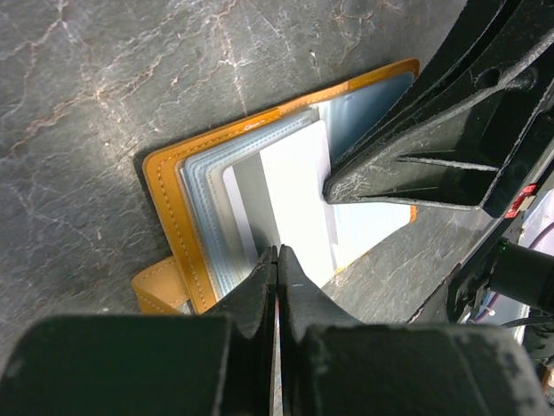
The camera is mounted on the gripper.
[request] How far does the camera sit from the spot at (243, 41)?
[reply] 125 millimetres
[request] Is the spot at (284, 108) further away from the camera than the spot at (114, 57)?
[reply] Yep
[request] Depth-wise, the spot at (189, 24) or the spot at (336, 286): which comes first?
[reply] The spot at (189, 24)
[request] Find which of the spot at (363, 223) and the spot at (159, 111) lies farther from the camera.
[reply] The spot at (363, 223)
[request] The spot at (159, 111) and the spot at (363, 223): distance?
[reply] 126 millimetres
